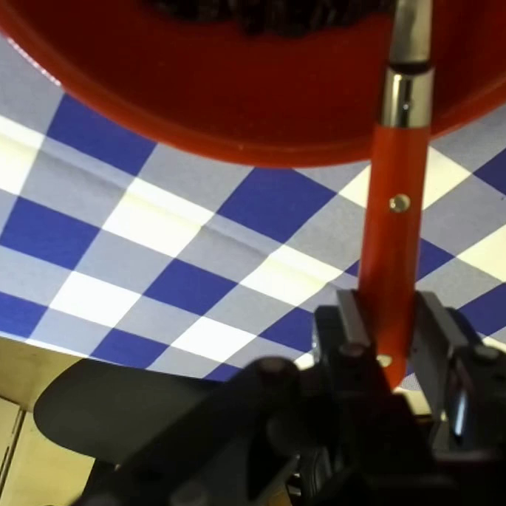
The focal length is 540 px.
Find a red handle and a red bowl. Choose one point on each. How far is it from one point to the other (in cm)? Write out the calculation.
Red handle: at (399, 145), depth ≈ 14.1 cm
Red bowl: at (262, 100), depth ≈ 16.7 cm
Offset across the image ≈ 4.1 cm
Depth offset = 16.7 - 14.1 = 2.6 cm
Total distance = √(offset across the image² + depth offset²) = √(4.1² + 2.6²) = 4.9 cm
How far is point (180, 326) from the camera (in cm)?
35.0
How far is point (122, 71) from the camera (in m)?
0.151
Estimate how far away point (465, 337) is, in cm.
13.8
